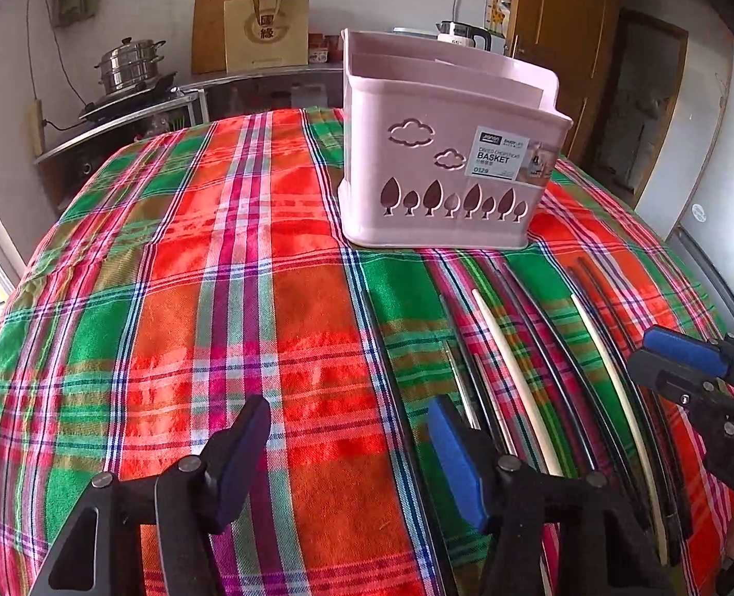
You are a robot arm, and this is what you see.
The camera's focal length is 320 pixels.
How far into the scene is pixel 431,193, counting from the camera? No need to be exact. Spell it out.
Nineteen centimetres.

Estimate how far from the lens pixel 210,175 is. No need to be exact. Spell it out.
Twenty-seven centimetres.

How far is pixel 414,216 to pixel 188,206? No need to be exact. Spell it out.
Eighteen centimetres.

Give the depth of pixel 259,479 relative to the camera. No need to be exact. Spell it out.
Eleven centimetres.

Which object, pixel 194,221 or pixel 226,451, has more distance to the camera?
Pixel 194,221.

